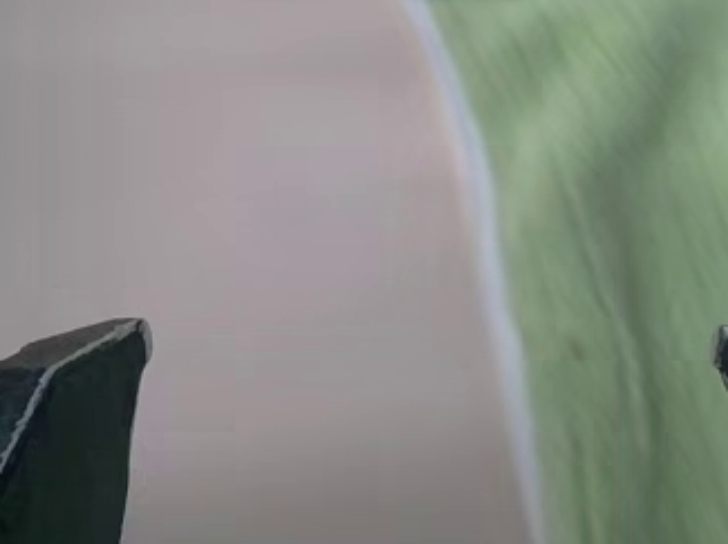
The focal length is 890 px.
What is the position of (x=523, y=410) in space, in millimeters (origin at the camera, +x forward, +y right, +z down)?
(216, 39, 34)

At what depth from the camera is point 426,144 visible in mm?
257

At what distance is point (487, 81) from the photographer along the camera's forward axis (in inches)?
10.55

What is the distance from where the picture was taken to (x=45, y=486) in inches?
2.80

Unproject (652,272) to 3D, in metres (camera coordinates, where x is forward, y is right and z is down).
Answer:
(0.236, 0.077, 0.000)

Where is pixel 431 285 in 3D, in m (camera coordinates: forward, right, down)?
(0.234, 0.018, 0.003)

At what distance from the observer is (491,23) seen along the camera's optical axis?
0.280 m

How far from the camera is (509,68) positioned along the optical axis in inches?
10.66

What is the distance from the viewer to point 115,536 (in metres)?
0.089

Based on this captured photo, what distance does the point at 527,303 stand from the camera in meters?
0.230

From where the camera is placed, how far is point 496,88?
26.7cm

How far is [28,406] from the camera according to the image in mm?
71
